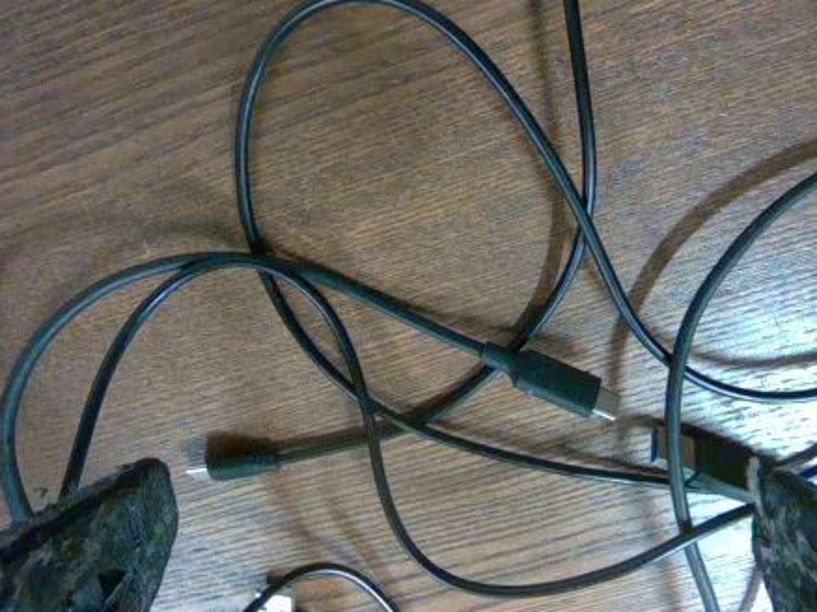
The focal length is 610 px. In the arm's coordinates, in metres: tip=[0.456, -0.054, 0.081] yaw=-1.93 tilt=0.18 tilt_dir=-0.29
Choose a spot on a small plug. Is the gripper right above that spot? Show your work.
Small plug: pixel (556, 381)
Spot straight below the gripper: (475, 319)
Offset right in the image: about 0.024 m
Offset up in the image: about -0.016 m
Image right, in the arm's axes = (cos(yaw), sin(yaw)) = (cos(-1.93), sin(-1.93)) = (-0.352, -0.936)
Image up, in the arm's axes = (-sin(yaw), cos(yaw)) = (0.936, -0.352)
Move = offset right * image right + offset up * image up = 0.024 * (-0.352, -0.936) + (-0.016) * (0.936, -0.352) = (-0.023, -0.017) m
Goal = tip + move = (0.456, -0.054) + (-0.023, -0.017) = (0.433, -0.071) m
Length of the move = sqrt((-0.023)^2 + (-0.017)^2) = 0.029 m
Lined up (within 0.02 m)? 0.029 >= 0.02, so no
